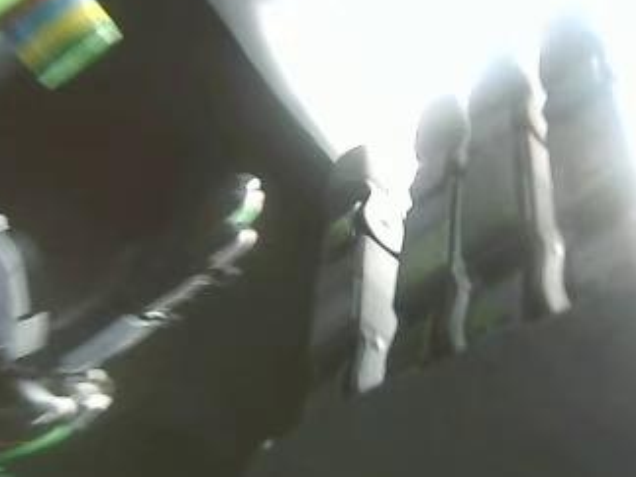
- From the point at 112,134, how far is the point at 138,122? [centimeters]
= 4.0
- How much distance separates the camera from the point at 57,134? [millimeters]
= 954
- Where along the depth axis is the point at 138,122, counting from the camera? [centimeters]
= 93.8
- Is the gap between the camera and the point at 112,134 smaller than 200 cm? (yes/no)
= Yes
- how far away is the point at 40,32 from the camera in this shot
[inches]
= 12.2
